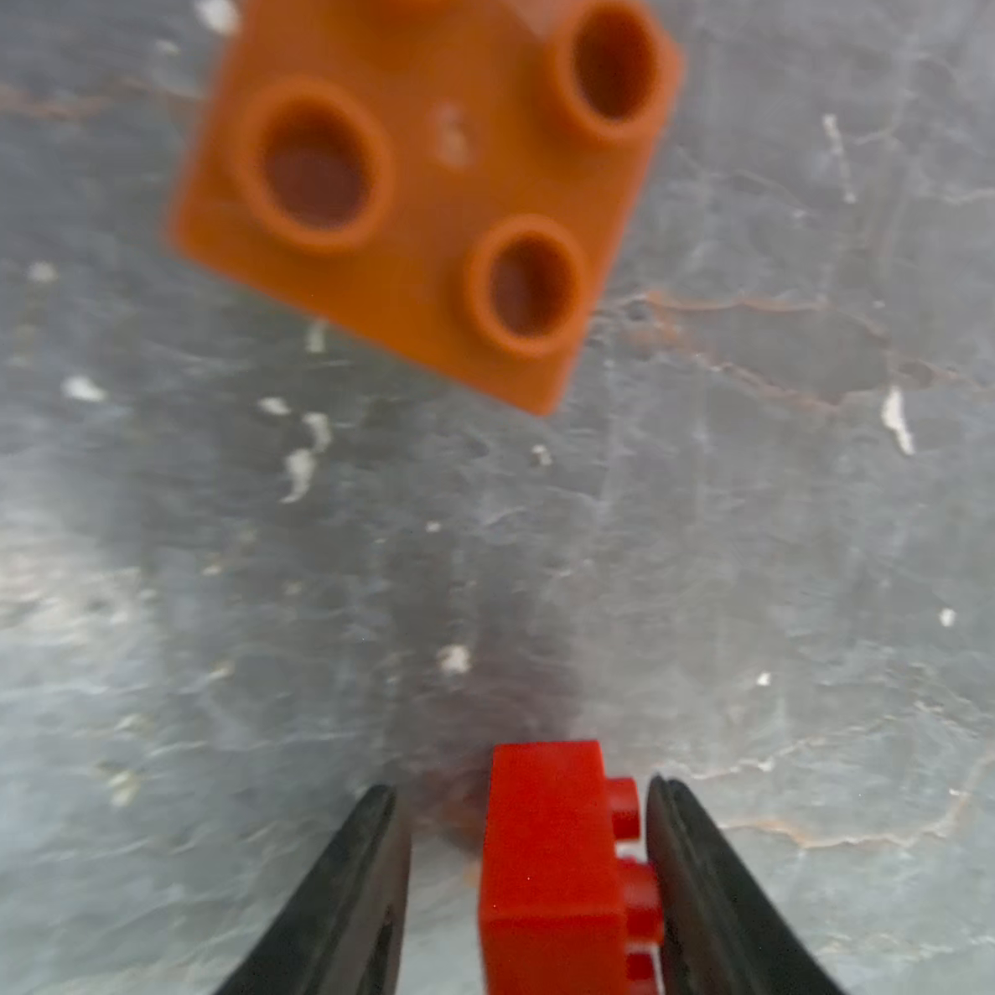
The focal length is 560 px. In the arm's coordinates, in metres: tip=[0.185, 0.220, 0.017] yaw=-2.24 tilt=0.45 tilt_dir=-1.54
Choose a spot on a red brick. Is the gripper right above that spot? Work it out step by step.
Red brick: pixel (549, 867)
Spot straight below the gripper: (530, 810)
Error right in the picture: about -0.004 m
Error up in the picture: about 0.006 m (measured in the arm's xy plane; from this camera angle, the point appears below the landing spot)
Picture right, in the arm's axes = (cos(yaw), sin(yaw)) = (cos(-2.24), sin(-2.24)) = (-0.620, -0.784)
Picture up, in the arm's axes = (-sin(yaw), cos(yaw)) = (0.784, -0.620)
Move = error right * picture right + error up * picture up = -0.004 * (-0.620, -0.784) + 0.006 * (0.784, -0.620) = (0.007, -0.001) m
Target = tip + move = (0.185, 0.220) + (0.007, -0.001) = (0.192, 0.219) m
Length of the move = sqrt(0.007^2 + (-0.001)^2) = 0.007 m
Lined up (within 0.02 m)? 0.007 < 0.02, so yes
